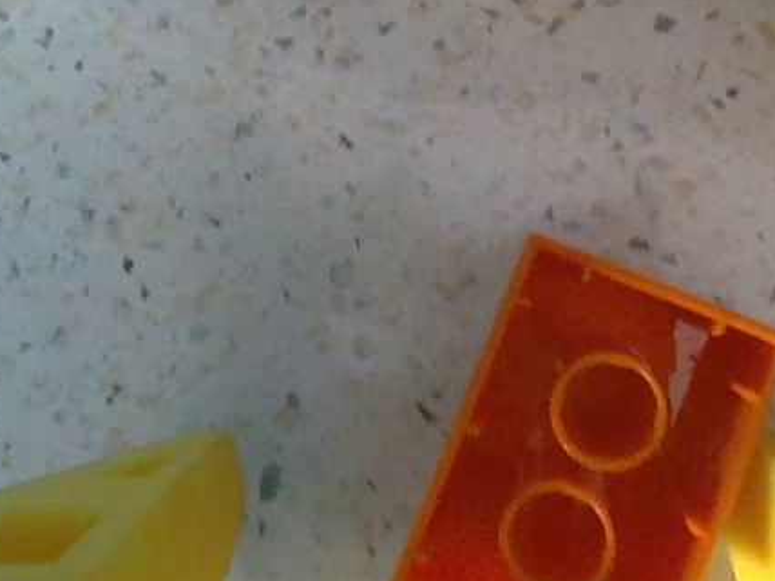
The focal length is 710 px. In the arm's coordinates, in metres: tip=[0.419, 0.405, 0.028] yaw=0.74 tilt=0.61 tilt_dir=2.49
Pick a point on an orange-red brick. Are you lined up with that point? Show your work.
Orange-red brick: at (602, 433)
Where the gripper would land if lowered straight down: (478, 465)
Offset right in the picture ≈ 0.017 m
Offset up in the picture ≈ 0.005 m
Picture right, in the arm's axes = (cos(yaw), sin(yaw)) = (cos(0.74), sin(0.74)) = (0.738, 0.674)
Picture up, in the arm's axes = (-sin(yaw), cos(yaw)) = (-0.674, 0.738)
Move = offset right × picture right + offset up × picture up = 0.017 × (0.738, 0.674) + 0.005 × (-0.674, 0.738) = (0.009, 0.015) m
Target = tip + move = (0.419, 0.405) + (0.009, 0.015) = (0.428, 0.420) m
Distance to move = √(0.009² + 0.015²) = 0.017 m
Lined up (within 0.02 m)? 0.017 < 0.02, so yes
